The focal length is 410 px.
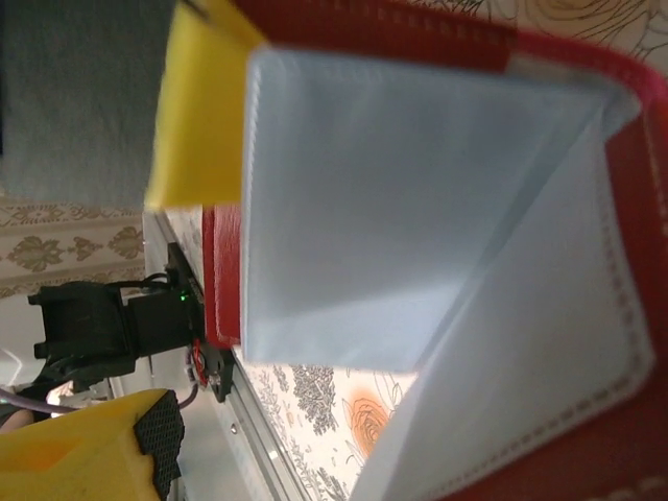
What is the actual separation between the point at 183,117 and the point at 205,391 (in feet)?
1.55

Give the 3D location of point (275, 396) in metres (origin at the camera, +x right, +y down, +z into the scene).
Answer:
(-0.046, 0.108, 0.300)

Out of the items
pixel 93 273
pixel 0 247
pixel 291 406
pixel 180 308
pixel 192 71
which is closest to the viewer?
pixel 192 71

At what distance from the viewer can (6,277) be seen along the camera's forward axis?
623mm

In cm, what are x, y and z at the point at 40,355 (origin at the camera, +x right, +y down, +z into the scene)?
(-24.4, 8.7, 33.1)

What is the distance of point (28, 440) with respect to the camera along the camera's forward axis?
0.224 feet

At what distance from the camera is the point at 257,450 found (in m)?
0.36

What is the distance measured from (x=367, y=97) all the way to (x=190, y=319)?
0.40 meters

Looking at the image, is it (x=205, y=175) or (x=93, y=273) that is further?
(x=93, y=273)

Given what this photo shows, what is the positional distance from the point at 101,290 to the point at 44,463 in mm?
364

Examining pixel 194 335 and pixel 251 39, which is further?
pixel 194 335

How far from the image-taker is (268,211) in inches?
3.06

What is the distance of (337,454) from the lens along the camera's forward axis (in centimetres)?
23.1

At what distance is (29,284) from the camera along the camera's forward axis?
25.55 inches

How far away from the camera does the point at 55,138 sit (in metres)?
0.07

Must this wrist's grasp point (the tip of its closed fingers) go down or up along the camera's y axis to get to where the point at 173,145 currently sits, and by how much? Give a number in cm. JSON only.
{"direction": "up", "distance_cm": 5.3}

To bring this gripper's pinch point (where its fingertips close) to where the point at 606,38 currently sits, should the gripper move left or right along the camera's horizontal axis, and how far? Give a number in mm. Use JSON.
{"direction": "right", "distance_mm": 60}

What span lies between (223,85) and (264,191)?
0.063ft

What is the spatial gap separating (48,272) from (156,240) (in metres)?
0.22

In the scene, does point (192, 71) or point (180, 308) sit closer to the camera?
point (192, 71)

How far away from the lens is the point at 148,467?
7.8cm

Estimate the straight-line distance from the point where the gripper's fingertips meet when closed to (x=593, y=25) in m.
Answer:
0.10

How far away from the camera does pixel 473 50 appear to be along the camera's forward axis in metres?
0.07

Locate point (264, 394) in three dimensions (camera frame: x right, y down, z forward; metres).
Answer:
(-0.056, 0.112, 0.316)

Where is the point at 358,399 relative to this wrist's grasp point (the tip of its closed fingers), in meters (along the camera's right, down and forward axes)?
(0.009, 0.039, 0.110)

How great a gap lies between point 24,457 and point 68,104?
6.0 centimetres

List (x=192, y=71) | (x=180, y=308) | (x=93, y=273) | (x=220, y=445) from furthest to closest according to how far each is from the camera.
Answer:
(x=93, y=273) → (x=220, y=445) → (x=180, y=308) → (x=192, y=71)
